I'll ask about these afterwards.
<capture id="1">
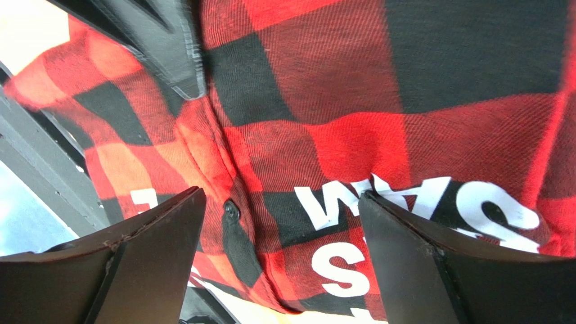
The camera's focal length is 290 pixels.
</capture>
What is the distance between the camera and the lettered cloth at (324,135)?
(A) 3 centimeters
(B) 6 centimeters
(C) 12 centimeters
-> C
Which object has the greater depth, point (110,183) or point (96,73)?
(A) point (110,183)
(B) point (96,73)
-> A
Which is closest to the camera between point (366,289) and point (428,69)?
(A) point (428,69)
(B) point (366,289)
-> A
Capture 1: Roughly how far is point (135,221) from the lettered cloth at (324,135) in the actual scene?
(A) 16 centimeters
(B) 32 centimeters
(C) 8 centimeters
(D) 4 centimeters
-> C
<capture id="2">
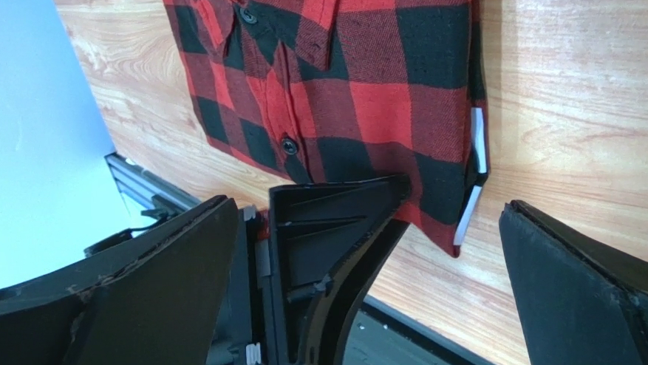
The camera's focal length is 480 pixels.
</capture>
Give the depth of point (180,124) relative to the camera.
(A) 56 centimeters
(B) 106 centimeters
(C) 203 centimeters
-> A
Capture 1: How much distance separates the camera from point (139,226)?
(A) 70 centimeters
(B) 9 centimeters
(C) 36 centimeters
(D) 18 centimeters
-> B
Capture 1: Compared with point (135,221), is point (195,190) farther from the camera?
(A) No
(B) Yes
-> B
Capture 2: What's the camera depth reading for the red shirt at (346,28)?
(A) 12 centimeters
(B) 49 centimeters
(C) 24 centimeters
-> C
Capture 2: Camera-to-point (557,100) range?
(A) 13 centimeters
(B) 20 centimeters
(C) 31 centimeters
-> B
